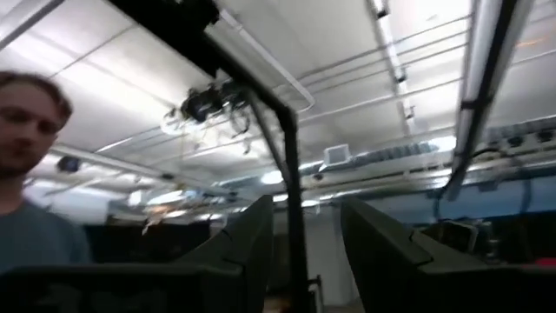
Query: Is the distance from the camera to the spot at (188, 110) greater than the distance to the spot at (307, 32)? True or false?
Result: True.
Query: If I'm looking through this camera, how far away is the spot at (140, 97)? A rough figure will do. Tell me briefly.
Result: It's about 10 feet away.
Query: Okay, the spot at (365, 224) versus the spot at (447, 122): which one's closer to the camera? Tell me briefly.
Result: The spot at (365, 224) is the nearer one.
Query: Estimate how far from the lens the spot at (171, 250) is. A rough figure will do. Tell me briefly.
Result: The camera is 7 feet from the spot at (171, 250).
